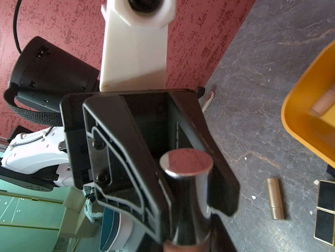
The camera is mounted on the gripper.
Operator: If you stretched a string from the surface at 270,61 straight to the surface at 242,164, how long would it be?
Robot: 9.8 inches
Operator: If you stretched a string from the surface at 170,7 straight to the surface at 334,153, how long would it be?
Robot: 11.9 inches
Operator: If you stretched a string from the surface at 87,56 straight to the surface at 274,101, how long would it be?
Robot: 22.3 inches
Operator: I need to know: is the surface at 87,56 nearer the camera than the surface at 334,153 is?
Robot: no
Operator: From the camera's point of view, is the surface at 54,14 more than 12 inches away?
Robot: yes
Operator: Would the surface at 170,7 be farther from the viewpoint than the surface at 274,101?
Robot: no
